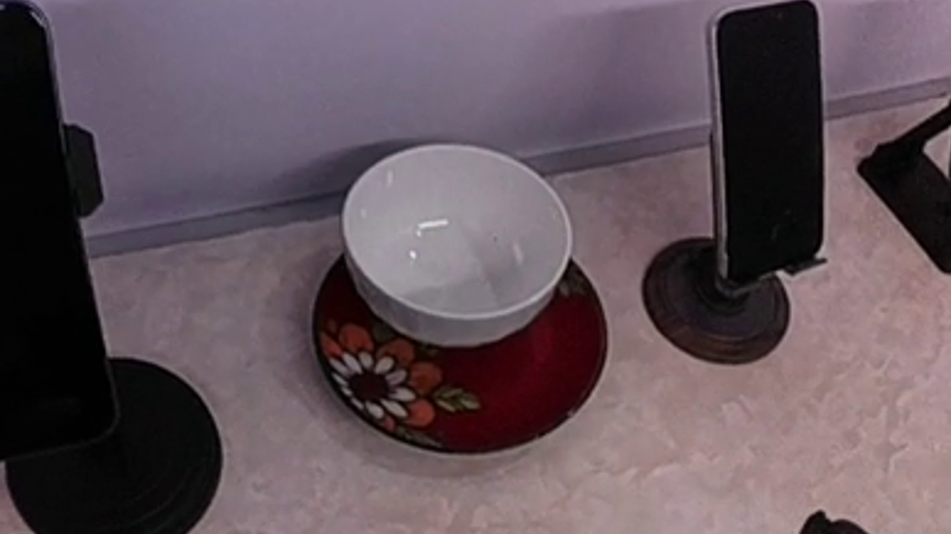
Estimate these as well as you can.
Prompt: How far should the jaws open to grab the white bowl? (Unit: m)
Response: 0.11 m

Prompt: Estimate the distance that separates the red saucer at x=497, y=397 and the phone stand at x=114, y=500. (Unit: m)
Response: 0.20 m

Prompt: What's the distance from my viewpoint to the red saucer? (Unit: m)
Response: 0.44 m

